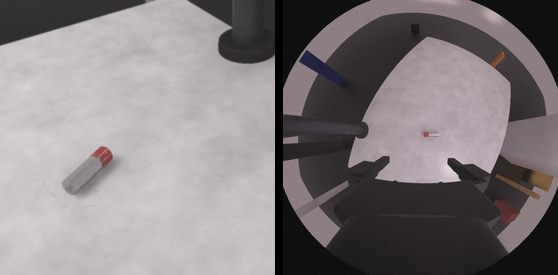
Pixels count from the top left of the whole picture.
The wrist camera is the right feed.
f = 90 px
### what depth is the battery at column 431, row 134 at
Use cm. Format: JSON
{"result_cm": 38.8}

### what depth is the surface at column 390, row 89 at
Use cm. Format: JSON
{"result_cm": 41.2}

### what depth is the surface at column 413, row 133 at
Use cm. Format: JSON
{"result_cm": 41.1}

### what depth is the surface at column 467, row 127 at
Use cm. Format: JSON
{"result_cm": 40.6}

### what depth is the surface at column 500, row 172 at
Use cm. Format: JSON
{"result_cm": 101.5}

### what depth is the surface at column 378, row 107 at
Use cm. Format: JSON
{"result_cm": 41.4}

